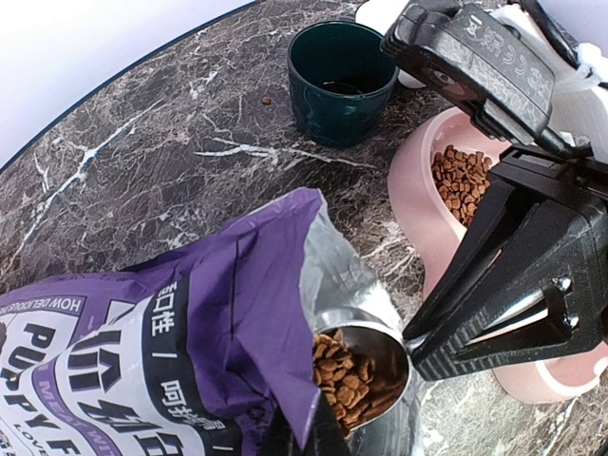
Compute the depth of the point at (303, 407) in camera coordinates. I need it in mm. 70
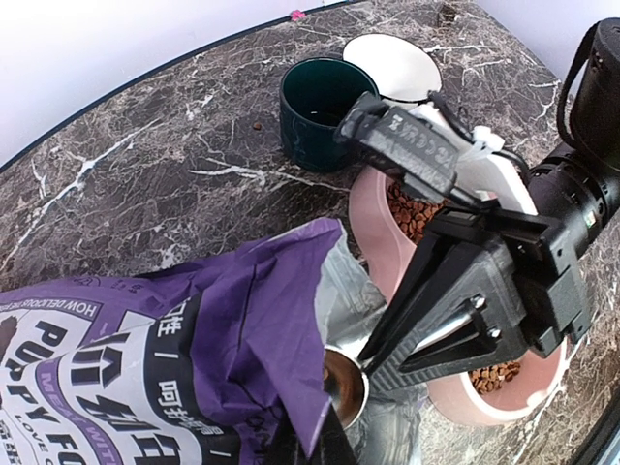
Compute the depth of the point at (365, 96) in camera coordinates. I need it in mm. 128
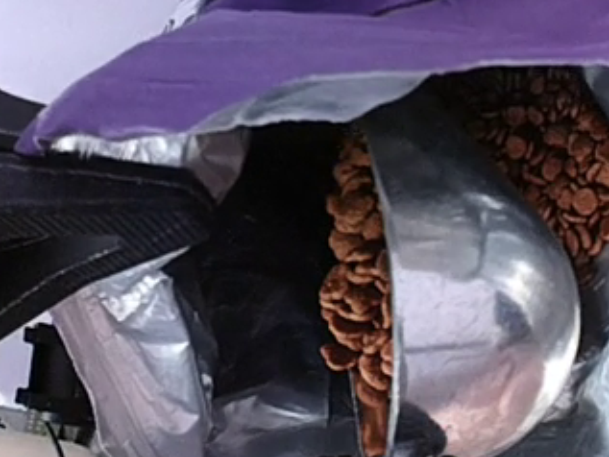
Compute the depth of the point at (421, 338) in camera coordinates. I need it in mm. 90
